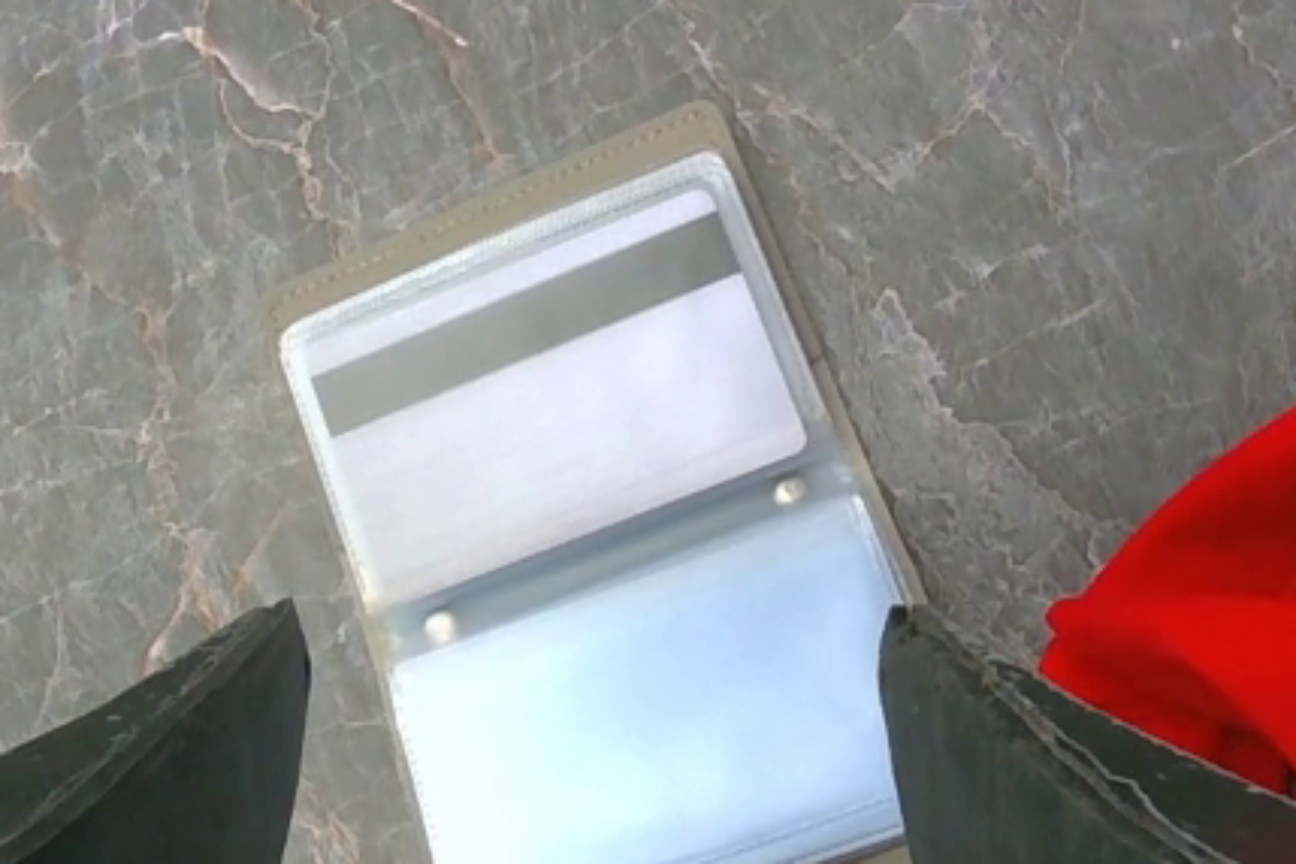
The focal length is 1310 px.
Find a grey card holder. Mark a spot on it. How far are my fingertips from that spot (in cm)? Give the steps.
Where the fingertips would meet: pixel (589, 632), depth: about 15.0 cm
Grey card holder: pixel (623, 557), depth: about 24.5 cm
Ahead = object depth - fingertip depth = 24.5 - 15.0 = 9.5 cm
Right of the fingertips: about 0.5 cm
Down from the fingertips: about -0.3 cm
Total distance = sqrt(ahead^2 + right^2 + down^2) = sqrt(9.5^2 + 0.5^2 + (-0.3)^2) = 9.5 cm
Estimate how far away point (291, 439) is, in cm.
27.3
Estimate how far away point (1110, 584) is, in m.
0.212
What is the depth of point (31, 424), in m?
0.285
